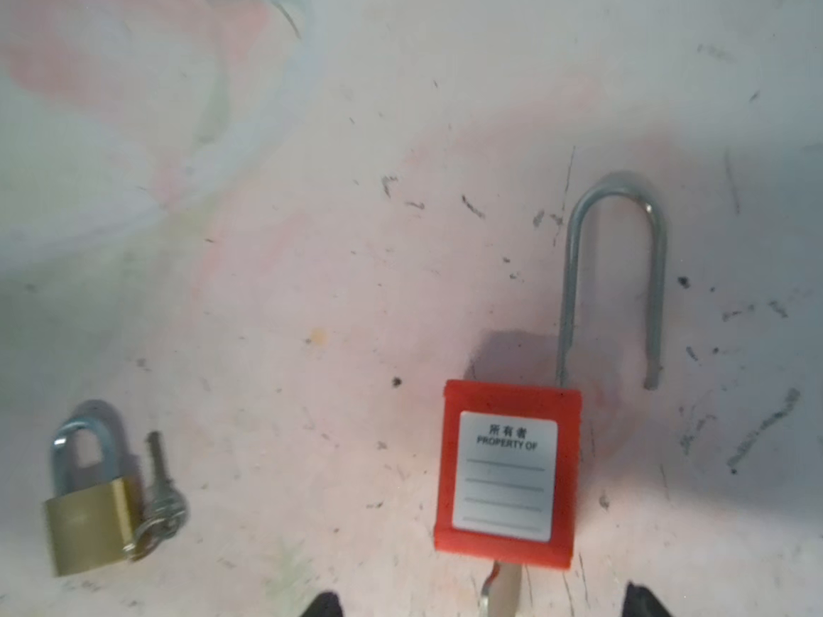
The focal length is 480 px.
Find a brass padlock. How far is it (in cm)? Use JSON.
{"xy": [92, 515], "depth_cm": 17.2}
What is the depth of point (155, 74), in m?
0.187
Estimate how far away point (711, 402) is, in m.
0.141
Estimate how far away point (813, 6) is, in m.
0.141
